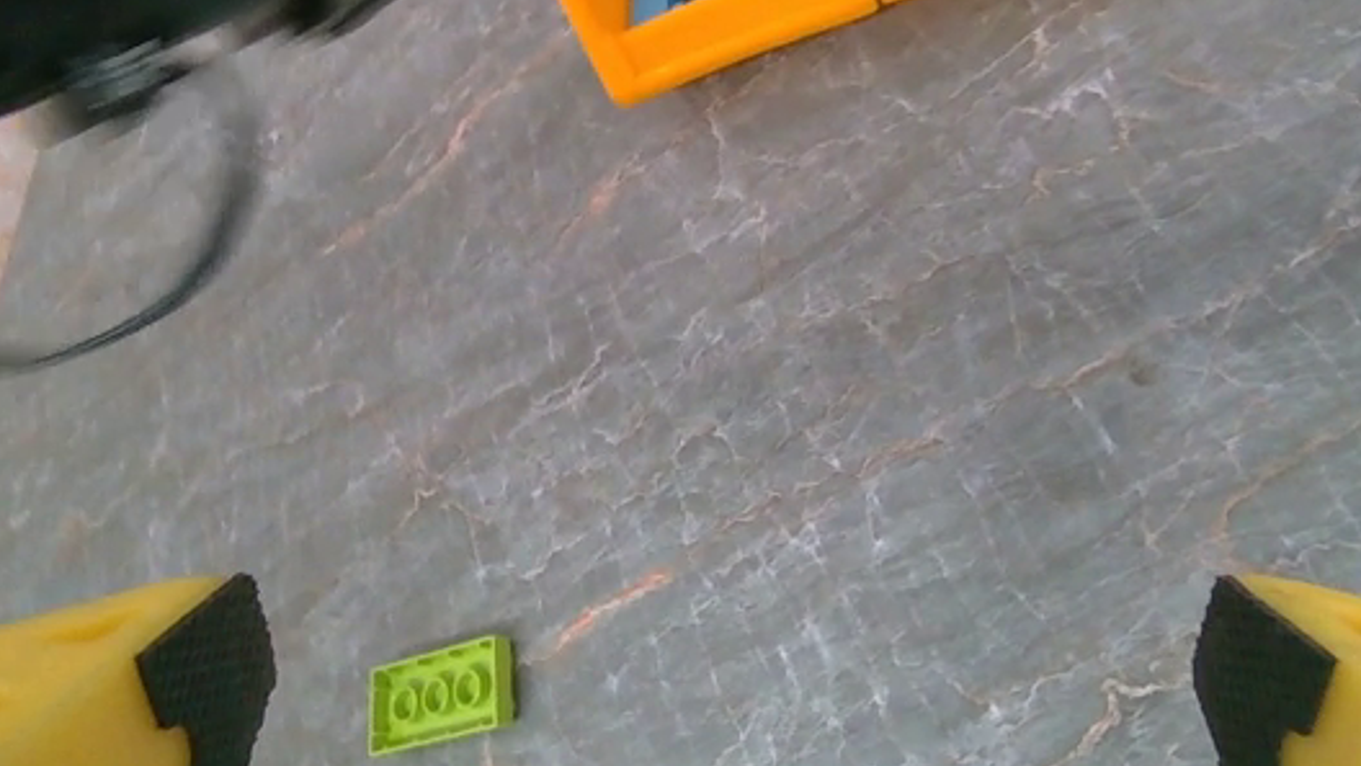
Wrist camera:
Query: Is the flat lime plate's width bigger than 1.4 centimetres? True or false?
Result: true
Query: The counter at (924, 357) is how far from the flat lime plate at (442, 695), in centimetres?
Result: about 22.6 centimetres
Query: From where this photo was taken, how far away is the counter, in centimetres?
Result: about 34.4 centimetres
